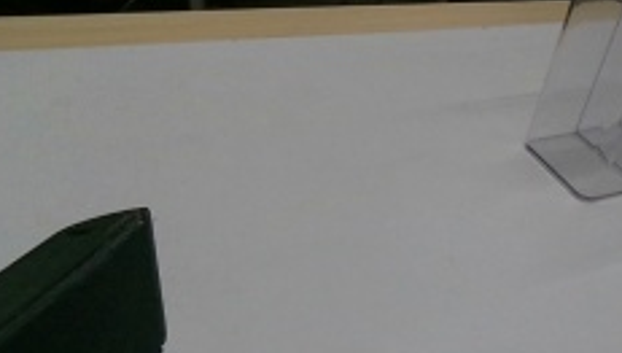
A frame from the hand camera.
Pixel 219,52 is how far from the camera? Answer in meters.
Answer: about 0.399 meters
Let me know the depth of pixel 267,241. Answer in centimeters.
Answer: about 26.0 centimeters
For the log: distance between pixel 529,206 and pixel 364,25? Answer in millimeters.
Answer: about 261 millimeters
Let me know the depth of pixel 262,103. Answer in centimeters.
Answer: about 35.2 centimeters
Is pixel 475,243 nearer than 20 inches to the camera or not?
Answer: yes
